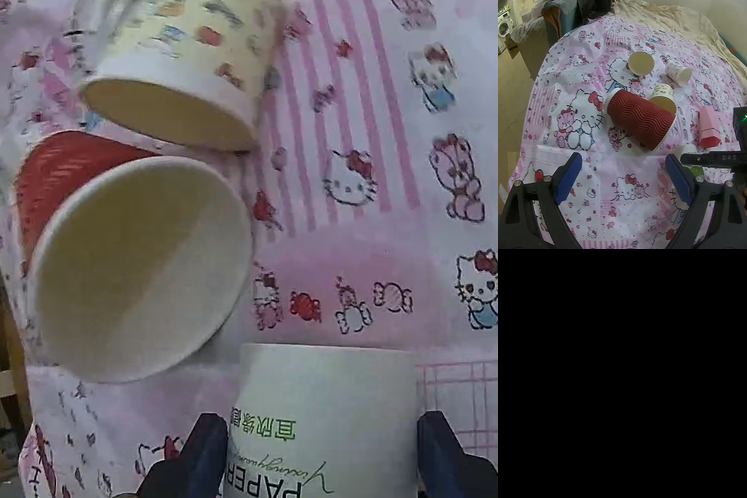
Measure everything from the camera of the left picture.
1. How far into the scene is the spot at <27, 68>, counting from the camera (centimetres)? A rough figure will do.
32 centimetres
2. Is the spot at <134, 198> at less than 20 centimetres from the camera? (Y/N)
Y
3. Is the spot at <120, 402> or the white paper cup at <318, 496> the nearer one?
the white paper cup at <318, 496>
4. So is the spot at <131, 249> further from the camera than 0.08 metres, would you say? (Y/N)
Y
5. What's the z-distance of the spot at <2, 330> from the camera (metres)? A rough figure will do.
1.66 metres
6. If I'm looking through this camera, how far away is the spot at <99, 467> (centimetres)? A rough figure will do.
24 centimetres
